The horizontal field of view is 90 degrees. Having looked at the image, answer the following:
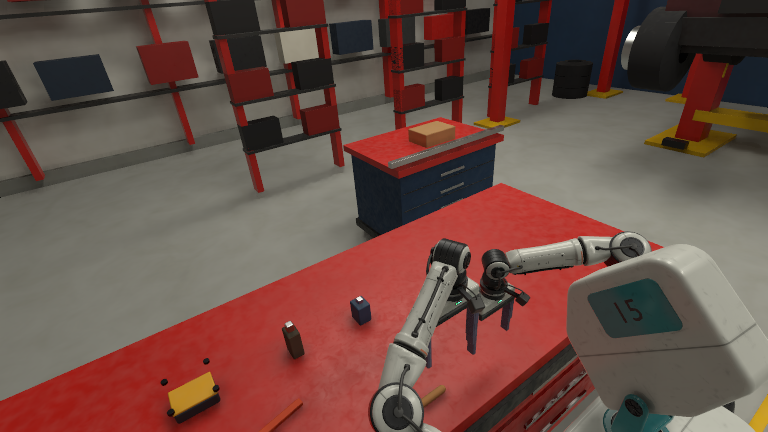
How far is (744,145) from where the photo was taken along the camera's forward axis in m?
4.556

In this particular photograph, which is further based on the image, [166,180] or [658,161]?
[166,180]

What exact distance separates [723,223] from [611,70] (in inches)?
178.40

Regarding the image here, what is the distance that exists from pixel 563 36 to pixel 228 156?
6931 millimetres

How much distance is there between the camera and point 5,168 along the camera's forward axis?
475.2cm

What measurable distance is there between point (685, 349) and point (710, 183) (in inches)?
173.81

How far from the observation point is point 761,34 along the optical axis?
274.5 cm

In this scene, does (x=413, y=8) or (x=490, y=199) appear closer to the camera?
(x=490, y=199)

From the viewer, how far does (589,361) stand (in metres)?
0.640

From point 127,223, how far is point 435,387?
3.981 m

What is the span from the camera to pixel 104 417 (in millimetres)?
1105

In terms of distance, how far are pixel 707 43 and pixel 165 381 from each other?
412.6 centimetres

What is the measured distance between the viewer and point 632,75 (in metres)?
3.423

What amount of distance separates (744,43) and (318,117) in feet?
12.156

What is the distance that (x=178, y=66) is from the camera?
16.414 feet

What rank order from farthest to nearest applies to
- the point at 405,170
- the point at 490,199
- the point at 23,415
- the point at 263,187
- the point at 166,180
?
the point at 166,180, the point at 263,187, the point at 405,170, the point at 490,199, the point at 23,415

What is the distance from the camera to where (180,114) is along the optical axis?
535.7 centimetres

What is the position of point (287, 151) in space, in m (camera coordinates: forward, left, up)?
(5.488, 1.383, 0.924)

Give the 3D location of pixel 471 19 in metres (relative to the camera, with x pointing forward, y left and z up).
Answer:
(7.464, -1.705, 3.830)

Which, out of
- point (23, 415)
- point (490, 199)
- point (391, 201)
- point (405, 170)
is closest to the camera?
point (23, 415)

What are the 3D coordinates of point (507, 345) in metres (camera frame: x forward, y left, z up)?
(1.226, -0.395, -0.415)

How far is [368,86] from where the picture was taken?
23.732 feet
